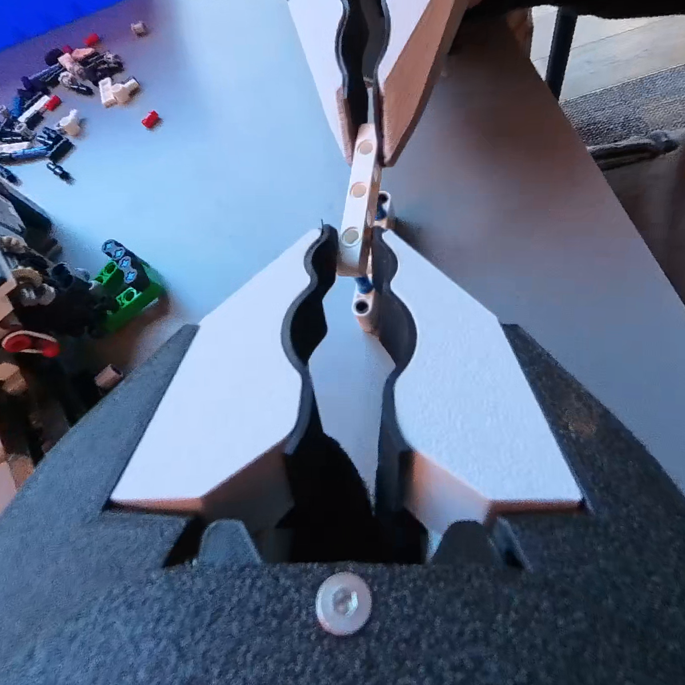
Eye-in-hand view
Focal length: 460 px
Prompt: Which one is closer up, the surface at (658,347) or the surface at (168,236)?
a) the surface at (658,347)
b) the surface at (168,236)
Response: a

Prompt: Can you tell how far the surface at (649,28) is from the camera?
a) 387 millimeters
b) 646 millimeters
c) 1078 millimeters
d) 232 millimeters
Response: c

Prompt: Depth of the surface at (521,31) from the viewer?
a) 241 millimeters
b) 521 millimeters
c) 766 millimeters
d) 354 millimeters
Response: c

